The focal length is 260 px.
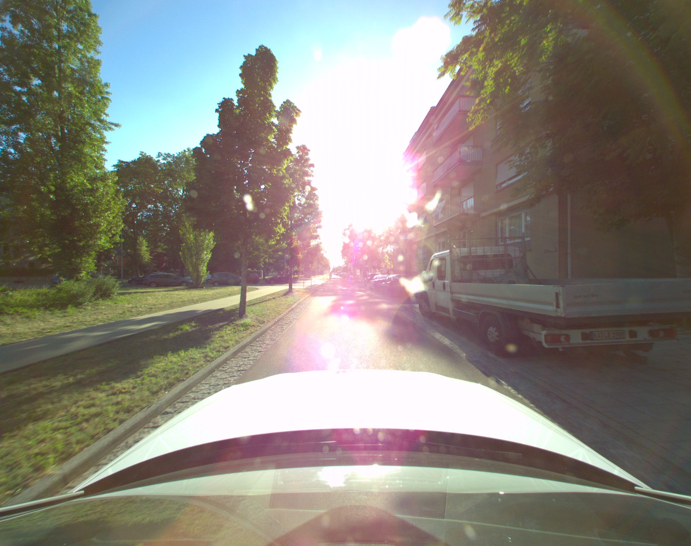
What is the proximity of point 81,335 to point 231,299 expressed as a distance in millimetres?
8138

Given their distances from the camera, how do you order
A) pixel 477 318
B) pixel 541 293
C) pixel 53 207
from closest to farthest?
1. pixel 541 293
2. pixel 477 318
3. pixel 53 207

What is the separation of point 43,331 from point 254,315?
16.3ft

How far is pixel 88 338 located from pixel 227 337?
9.53 feet

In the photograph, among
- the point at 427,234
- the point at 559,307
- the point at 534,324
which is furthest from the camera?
the point at 427,234

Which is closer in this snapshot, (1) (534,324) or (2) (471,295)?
(1) (534,324)

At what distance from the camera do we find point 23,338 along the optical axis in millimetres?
5761

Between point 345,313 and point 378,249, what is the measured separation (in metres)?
56.2

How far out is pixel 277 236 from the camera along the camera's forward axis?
8.26m

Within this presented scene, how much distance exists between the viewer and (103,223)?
51.5ft

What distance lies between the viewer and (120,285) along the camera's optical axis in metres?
11.5

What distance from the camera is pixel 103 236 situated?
1730 centimetres

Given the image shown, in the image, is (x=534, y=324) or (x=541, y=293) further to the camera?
(x=534, y=324)

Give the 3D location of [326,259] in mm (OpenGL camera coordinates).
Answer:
(-6457, 3188, -71606)

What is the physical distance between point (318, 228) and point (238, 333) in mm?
13467

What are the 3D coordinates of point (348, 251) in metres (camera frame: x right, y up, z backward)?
(-0.57, 4.89, -62.69)

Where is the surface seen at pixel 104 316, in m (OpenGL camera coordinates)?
(-8.01, -1.45, -8.43)

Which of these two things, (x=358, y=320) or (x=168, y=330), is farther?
(x=358, y=320)

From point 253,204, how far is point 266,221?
60 cm

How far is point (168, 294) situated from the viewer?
48.6 ft

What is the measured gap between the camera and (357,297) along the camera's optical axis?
51.6ft

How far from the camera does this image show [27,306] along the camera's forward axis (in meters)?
8.01

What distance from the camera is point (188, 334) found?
6238 mm
